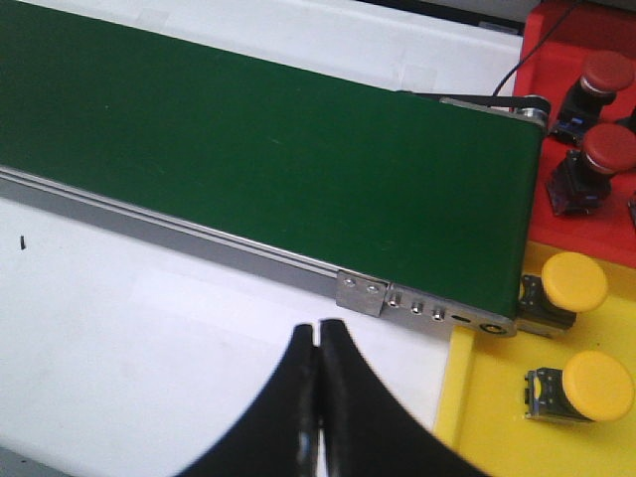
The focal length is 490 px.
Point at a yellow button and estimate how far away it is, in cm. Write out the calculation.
Location: (597, 383)
Edges: (574, 407), (622, 365)
Size in the image = √((622 - 574)² + (407 - 365)²) = 64 px
Real size ≈ 3.6 cm
Distance = focal length × real size / size in the image = 490 × 3.6 / 64 = 27.6 cm
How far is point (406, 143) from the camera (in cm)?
35.1
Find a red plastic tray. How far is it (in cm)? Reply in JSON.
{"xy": [603, 236], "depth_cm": 38.9}
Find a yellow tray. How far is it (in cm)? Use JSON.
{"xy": [482, 422], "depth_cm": 33.3}
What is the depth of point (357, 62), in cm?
47.7
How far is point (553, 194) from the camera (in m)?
0.397
